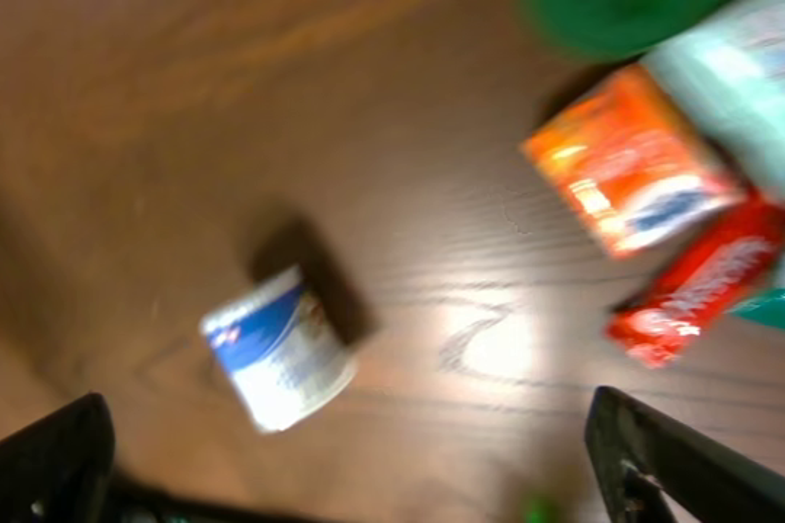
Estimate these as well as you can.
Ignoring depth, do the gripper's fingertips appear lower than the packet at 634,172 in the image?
yes
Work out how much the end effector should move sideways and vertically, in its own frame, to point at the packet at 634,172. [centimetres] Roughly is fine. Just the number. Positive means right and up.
13, 2
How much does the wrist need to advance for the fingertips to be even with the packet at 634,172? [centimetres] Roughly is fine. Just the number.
13
